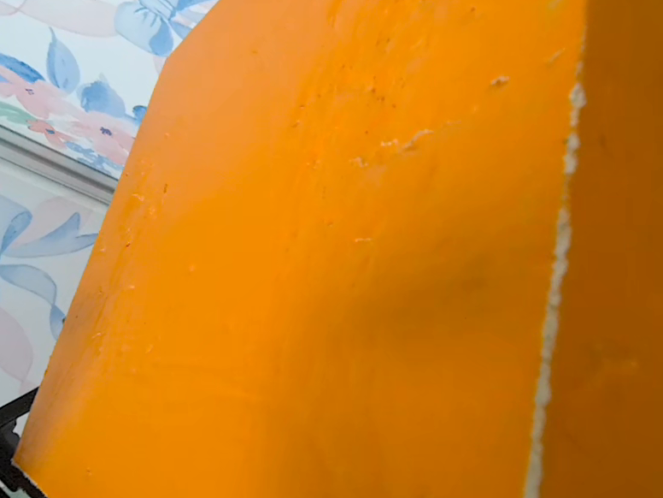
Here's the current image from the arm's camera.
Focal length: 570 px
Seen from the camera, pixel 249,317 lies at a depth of 6.3 in.
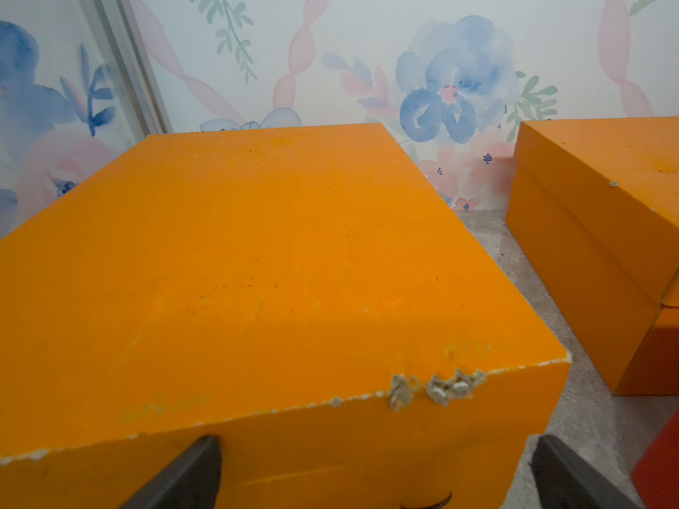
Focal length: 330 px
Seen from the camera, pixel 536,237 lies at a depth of 12.2 in.
